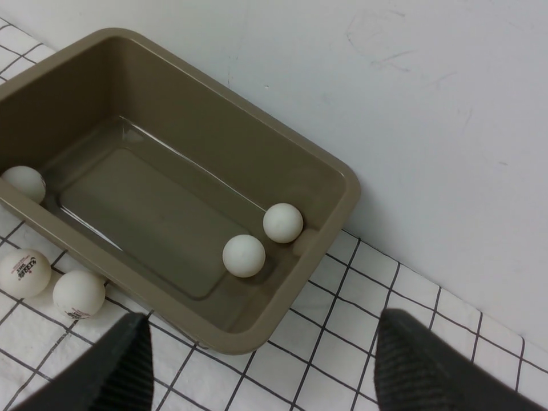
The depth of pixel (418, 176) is 49.1 centimeters.
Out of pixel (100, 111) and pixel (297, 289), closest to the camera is pixel (297, 289).
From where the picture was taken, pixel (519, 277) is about 51.5 centimeters away.
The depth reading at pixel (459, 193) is 48.2 centimeters.
